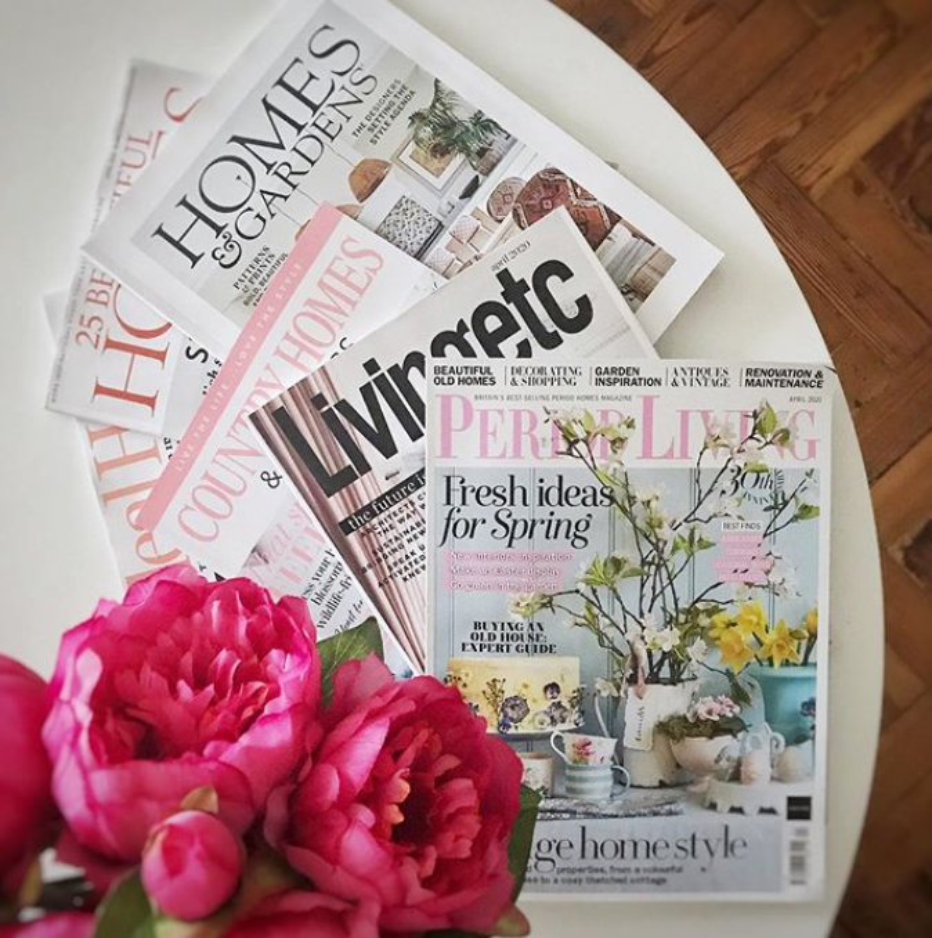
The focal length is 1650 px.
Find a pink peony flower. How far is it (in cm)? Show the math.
Position in the image: (179, 704)
Endpoints: (60, 807), (300, 602)
Apparent size = sqrt((300 - 60)^2 + (807 - 602)^2) = 316 px
Actual size: about 12.2 cm
Depth = focal length * actual size / apparent size = 1650 * 12.2 / 316 = 63.7 cm
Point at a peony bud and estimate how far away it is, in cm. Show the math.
Position in the image: (191, 865)
Endpoints: (179, 917), (205, 814)
Apparent size = sqrt((205 - 179)^2 + (917 - 814)^2) = 106 px
Actual size: about 3.9 cm
Depth = focal length * actual size / apparent size = 1650 * 3.9 / 106 = 60.7 cm
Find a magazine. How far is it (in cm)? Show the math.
Position in the image: (643, 612)
Endpoints: (585, 363), (705, 894)
Apparent size = sqrt((705 - 585)^2 + (894 - 363)^2) = 544 px
Actual size: about 29.2 cm
Depth = focal length * actual size / apparent size = 1650 * 29.2 / 544 = 88.6 cm
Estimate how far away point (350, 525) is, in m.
0.891
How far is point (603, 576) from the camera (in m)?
0.884
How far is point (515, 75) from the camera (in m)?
0.881
